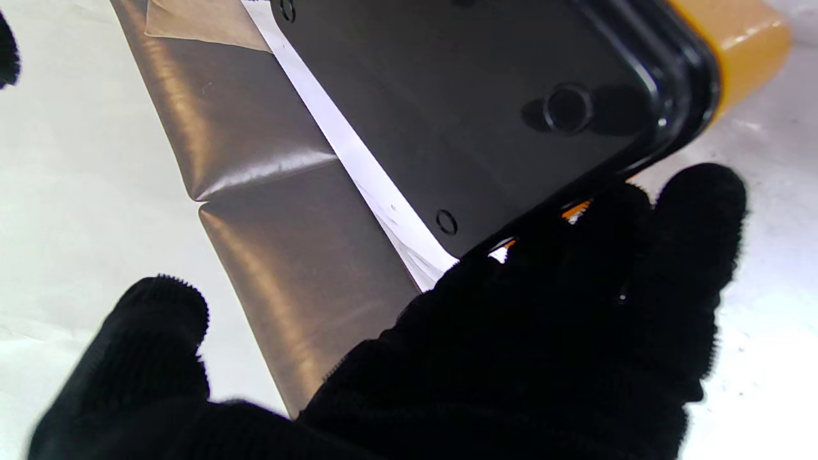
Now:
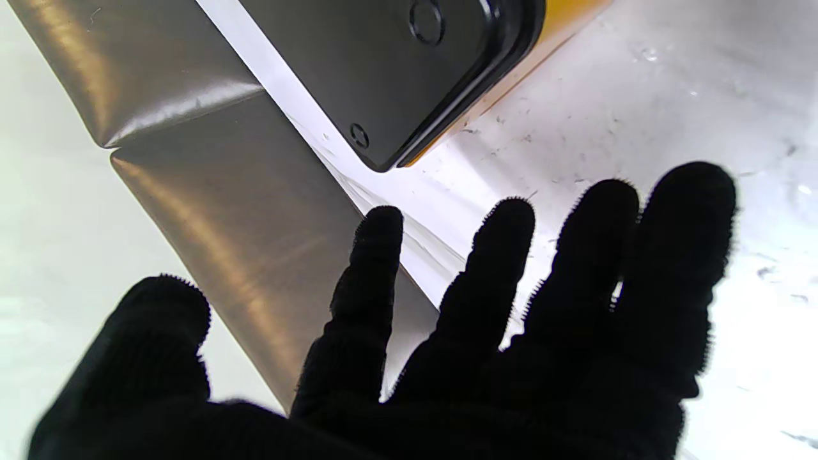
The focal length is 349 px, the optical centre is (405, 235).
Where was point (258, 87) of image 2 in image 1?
[333, 156]
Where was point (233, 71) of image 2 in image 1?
[314, 141]
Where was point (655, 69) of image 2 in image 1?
[769, 202]
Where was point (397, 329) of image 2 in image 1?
hidden
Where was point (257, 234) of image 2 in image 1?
[316, 293]
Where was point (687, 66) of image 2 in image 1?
[805, 203]
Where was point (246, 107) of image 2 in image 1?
[321, 174]
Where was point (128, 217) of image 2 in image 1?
[205, 265]
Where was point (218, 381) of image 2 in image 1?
hidden
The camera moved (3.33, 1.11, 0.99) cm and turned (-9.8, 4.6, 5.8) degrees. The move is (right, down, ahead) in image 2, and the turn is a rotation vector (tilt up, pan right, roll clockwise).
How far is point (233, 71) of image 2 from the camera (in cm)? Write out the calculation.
Match in image 1: (314, 141)
Lens distortion: small
Corrected for the turn = (314, 141) rotated by (9.8, -4.6, -5.8) degrees = (263, 82)
Disparity in x = 263 − 233 = 30 px
Pixels from centre = 263 − 405 = -142 px
Depth = (focal length × move right − pixels from centre × move ahead) / disparity = (349 × 3.33 − (-142) × 0.99) / 30 = (1162.17 − (-140.58)) / 30 = 1302.75 / 30 = 43.4 cm
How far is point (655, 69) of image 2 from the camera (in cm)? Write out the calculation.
Match in image 1: (769, 202)
Lens distortion: small
Corrected for the turn = (769, 202) rotated by (9.8, -4.6, -5.8) degrees = (720, 111)
Disparity in x = 720 − 655 = 65 px
Pixels from centre = 720 − 405 = 315 px
Depth = (focal length × move right − pixels from centre × move ahead) / disparity = (349 × 3.33 − 315 × 0.99) / 65 = (1162.17 − 311.85) / 65 = 850.32 / 65 = 13.1 cm
